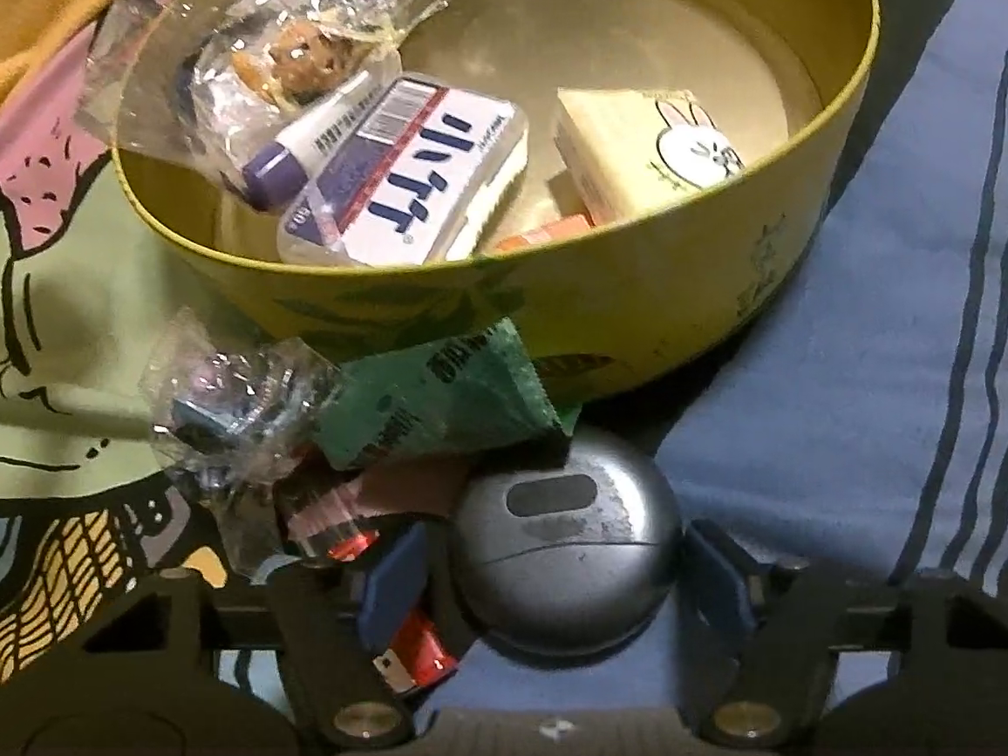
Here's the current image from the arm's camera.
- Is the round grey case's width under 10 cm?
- yes
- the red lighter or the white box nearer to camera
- The red lighter is nearer the lens.
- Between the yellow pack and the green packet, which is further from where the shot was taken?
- The more distant is the yellow pack.
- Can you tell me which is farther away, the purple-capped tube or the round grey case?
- I'd go with the purple-capped tube.
